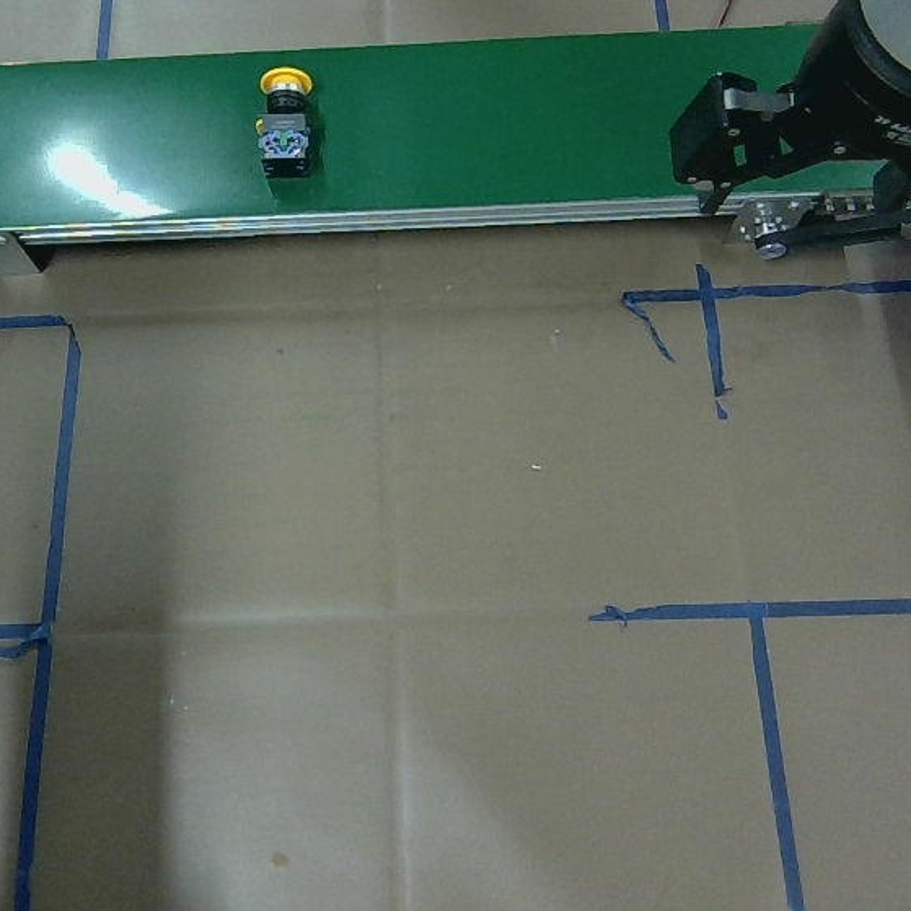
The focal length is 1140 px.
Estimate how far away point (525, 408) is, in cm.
84.5
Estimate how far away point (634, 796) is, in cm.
73.5
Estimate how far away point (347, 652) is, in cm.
78.0
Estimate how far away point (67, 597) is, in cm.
80.4
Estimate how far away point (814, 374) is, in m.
0.84
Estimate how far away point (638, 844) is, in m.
0.72
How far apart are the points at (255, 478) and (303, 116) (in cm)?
27.2
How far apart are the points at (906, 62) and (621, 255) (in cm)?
47.8
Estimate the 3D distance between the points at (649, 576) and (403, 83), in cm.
41.2
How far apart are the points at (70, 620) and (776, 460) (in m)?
0.52
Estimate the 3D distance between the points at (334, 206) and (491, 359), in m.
0.17
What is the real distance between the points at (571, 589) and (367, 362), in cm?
22.3
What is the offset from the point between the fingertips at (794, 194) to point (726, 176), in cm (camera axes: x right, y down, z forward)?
-5.1, -0.3, -4.7
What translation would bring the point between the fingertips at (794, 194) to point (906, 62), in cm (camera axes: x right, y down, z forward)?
-2.5, -2.9, -17.6
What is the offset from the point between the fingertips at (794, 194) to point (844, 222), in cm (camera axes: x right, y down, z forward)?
13.0, -0.8, 24.4
